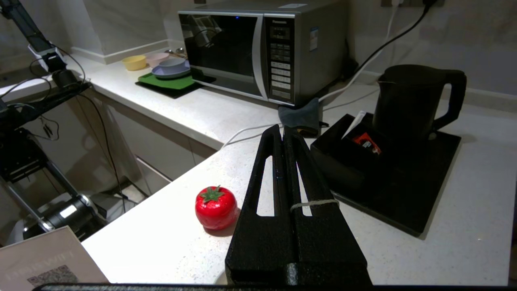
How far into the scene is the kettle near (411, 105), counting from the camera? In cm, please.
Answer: about 54.3 centimetres
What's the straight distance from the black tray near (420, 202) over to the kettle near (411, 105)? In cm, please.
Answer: about 19.9 centimetres
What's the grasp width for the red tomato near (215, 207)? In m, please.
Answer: about 0.074 metres
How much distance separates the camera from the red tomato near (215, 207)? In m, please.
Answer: about 0.448 metres
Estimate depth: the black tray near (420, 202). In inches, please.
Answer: about 19.3 inches
